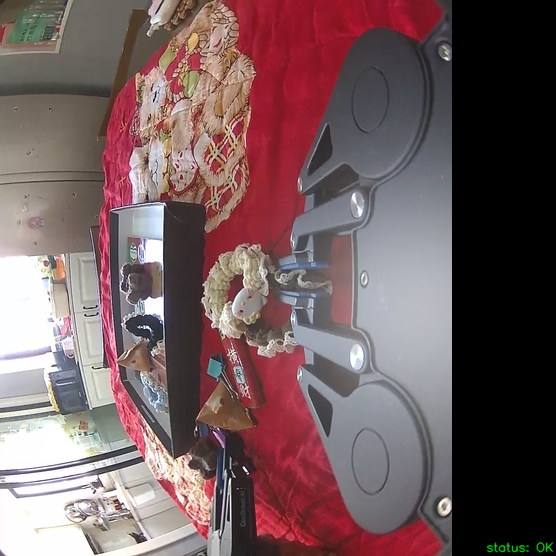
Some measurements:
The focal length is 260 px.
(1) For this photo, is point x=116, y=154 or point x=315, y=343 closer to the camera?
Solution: Point x=315, y=343.
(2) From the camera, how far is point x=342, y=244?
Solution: Around 13.2 cm.
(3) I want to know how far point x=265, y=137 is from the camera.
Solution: Around 16.7 cm.
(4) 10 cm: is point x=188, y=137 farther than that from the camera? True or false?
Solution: True.
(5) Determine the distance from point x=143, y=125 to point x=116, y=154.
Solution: Around 16.6 cm.
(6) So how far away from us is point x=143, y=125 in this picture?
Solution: Around 34.1 cm.
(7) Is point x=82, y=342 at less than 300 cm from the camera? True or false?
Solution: True.
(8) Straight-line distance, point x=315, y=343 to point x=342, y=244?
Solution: Around 7.9 cm.
